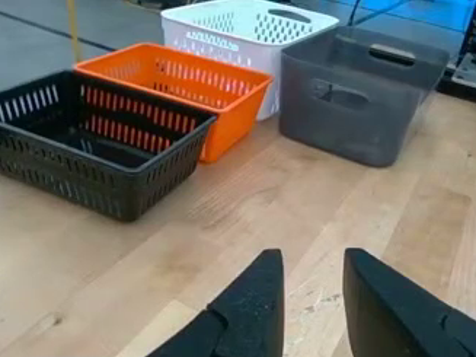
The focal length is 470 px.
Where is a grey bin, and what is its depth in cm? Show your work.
Position in the image: (361, 85)
Endpoints: (282, 76), (416, 110)
Size in the image = sqrt((416 - 282)^2 + (110 - 76)^2) = 138 px
Actual size: about 12.5 cm
Distance = focal length * actual size / size in the image = 470 * 12.5 / 138 = 42.6 cm
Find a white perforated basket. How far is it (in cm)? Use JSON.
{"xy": [239, 41], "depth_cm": 45.2}
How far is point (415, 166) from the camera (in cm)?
45.7
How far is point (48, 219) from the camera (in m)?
0.318
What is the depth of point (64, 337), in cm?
23.9
